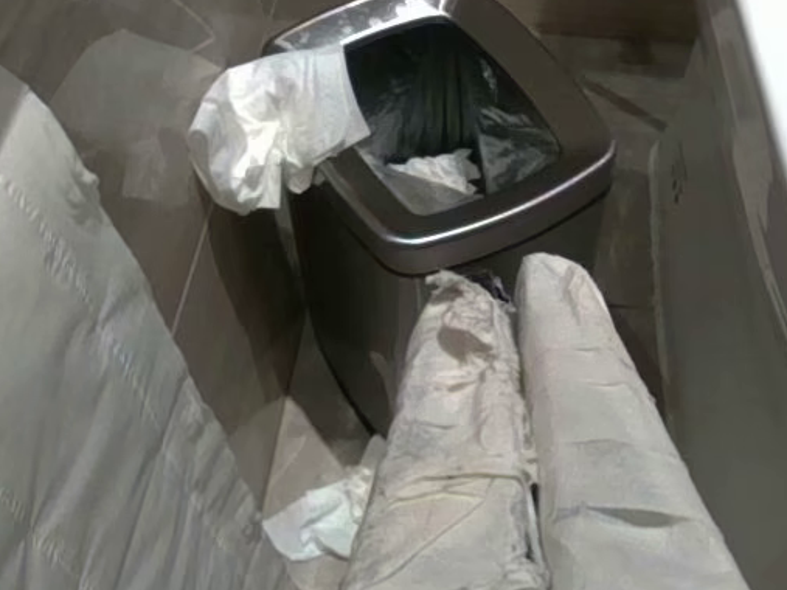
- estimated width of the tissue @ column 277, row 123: 10.4 cm
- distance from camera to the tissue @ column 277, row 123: 62.8 cm
